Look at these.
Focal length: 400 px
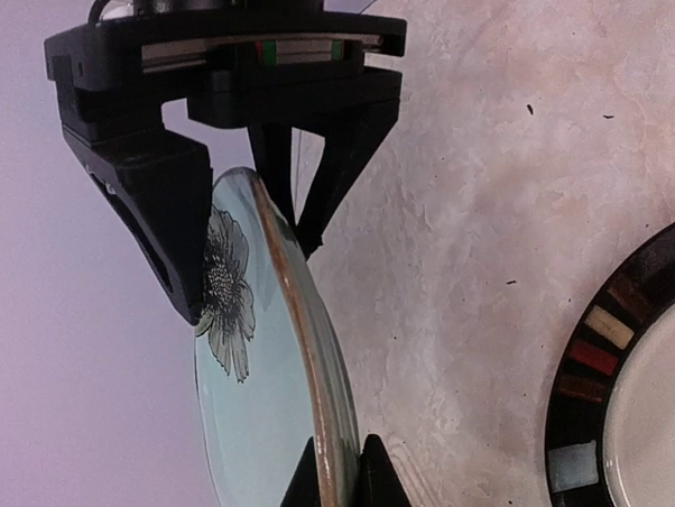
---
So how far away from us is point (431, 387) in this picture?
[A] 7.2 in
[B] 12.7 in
[B] 12.7 in
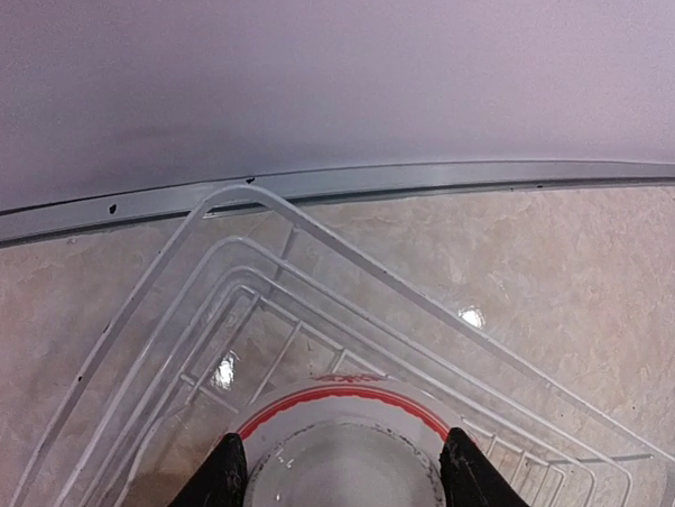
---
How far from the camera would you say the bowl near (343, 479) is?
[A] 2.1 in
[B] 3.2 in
[B] 3.2 in
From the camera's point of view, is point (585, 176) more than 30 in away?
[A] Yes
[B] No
[B] No
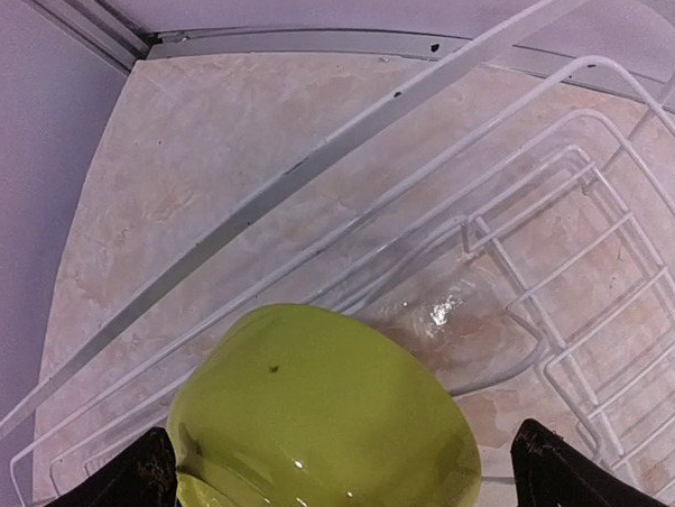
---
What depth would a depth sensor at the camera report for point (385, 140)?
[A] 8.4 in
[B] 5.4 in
[A] 8.4 in
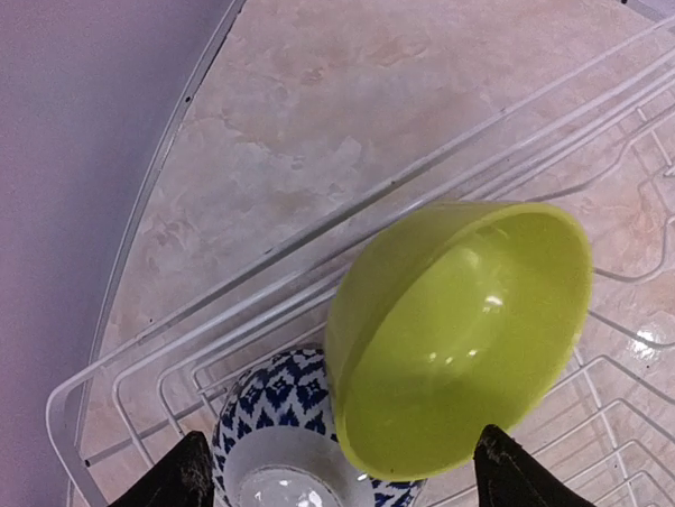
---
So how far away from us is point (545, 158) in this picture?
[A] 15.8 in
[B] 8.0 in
[B] 8.0 in
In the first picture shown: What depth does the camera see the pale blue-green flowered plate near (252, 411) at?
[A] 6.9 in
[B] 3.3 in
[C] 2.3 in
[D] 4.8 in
[A] 6.9 in
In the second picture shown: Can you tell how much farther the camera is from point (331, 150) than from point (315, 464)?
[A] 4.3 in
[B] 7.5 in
[B] 7.5 in
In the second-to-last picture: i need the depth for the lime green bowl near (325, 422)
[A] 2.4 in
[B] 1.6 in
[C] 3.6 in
[C] 3.6 in
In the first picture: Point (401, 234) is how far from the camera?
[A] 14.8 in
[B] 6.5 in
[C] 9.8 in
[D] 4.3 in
[A] 14.8 in
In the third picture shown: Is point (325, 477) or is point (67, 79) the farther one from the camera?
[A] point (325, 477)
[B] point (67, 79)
[B] point (67, 79)
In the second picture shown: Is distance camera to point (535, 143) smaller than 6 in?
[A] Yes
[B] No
[B] No
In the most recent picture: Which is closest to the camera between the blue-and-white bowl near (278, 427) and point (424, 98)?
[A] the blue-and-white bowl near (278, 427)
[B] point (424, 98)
[A] the blue-and-white bowl near (278, 427)
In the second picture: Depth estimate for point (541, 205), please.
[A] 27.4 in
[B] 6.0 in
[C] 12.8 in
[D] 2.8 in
[C] 12.8 in
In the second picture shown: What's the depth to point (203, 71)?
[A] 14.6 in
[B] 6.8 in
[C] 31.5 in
[B] 6.8 in
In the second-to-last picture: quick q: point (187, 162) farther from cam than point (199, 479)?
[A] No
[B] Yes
[B] Yes
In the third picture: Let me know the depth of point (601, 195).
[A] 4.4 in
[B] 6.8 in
[B] 6.8 in
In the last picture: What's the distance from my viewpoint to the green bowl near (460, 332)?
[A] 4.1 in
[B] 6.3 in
[B] 6.3 in
